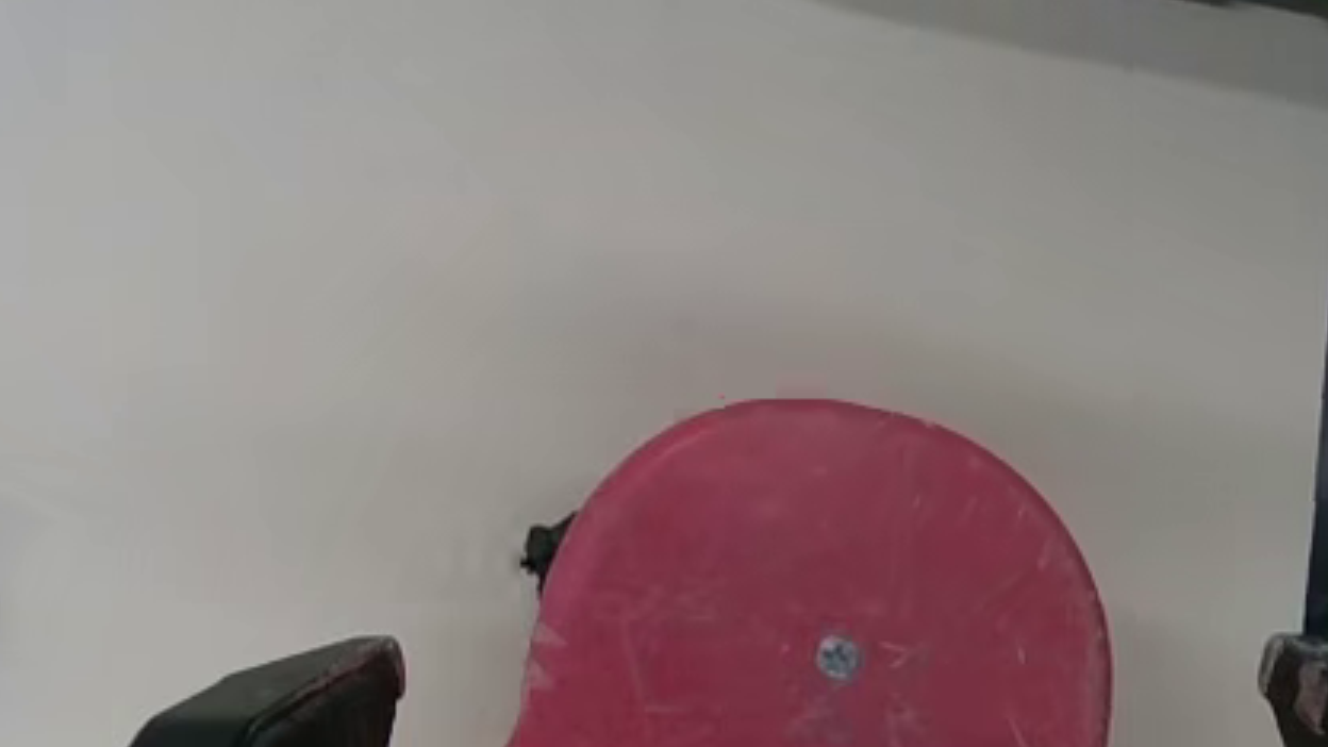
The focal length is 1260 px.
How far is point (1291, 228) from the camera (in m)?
0.156
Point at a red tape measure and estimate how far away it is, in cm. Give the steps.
Location: (806, 694)
Edges: (531, 648), (1108, 733)
Apparent size = sqrt((1108 - 531)^2 + (733 - 648)^2) = 583 px
Real size: about 5.8 cm
Depth = focal length * real size / apparent size = 1260 * 5.8 / 583 = 12.5 cm
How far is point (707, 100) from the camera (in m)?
0.154
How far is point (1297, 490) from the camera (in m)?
0.150
